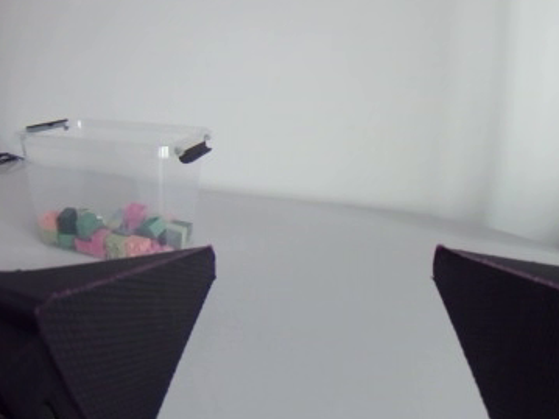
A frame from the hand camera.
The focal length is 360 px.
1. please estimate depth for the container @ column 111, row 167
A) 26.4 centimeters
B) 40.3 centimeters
B) 40.3 centimeters
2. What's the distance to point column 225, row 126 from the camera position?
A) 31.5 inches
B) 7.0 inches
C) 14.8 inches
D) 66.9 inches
A) 31.5 inches
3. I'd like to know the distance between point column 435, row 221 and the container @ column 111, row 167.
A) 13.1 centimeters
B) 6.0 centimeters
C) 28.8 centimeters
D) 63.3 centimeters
D) 63.3 centimeters
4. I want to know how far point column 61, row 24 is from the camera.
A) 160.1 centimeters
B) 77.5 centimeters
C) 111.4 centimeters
B) 77.5 centimeters
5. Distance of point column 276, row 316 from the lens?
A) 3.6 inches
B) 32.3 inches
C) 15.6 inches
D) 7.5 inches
C) 15.6 inches
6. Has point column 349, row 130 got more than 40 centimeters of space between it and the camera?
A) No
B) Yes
B) Yes
